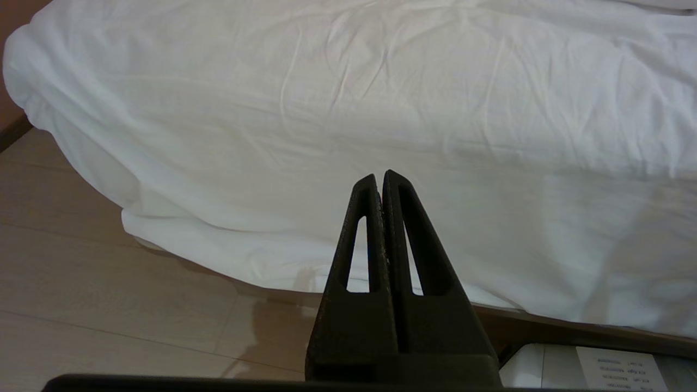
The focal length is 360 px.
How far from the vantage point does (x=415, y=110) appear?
0.32 metres

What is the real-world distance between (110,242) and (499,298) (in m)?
0.88

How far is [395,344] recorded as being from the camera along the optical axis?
0.07 m

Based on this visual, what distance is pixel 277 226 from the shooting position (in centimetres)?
46.7

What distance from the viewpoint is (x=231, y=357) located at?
2.306ft

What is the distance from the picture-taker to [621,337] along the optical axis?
0.44 m

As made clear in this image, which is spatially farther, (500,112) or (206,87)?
(206,87)

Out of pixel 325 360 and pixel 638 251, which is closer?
pixel 325 360

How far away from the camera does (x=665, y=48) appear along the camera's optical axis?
0.34 metres

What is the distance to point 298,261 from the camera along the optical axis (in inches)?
18.68

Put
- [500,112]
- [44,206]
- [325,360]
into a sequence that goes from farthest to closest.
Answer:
[44,206], [500,112], [325,360]

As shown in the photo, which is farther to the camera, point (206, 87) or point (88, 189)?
point (88, 189)

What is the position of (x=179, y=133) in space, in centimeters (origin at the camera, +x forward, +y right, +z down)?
(38.5, -18.4, -7.4)

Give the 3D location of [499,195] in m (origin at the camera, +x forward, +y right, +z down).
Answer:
(0.346, 0.146, -0.006)

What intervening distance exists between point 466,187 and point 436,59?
0.12 m

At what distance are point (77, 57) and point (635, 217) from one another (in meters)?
0.59

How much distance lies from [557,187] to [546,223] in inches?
1.77

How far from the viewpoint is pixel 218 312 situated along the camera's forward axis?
2.484ft

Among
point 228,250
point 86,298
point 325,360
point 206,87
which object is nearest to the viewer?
point 325,360

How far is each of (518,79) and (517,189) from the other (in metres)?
0.10

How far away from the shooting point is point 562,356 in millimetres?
489

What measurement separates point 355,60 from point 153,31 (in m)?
0.22

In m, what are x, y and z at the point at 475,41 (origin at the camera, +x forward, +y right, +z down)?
(0.345, 0.123, -0.156)
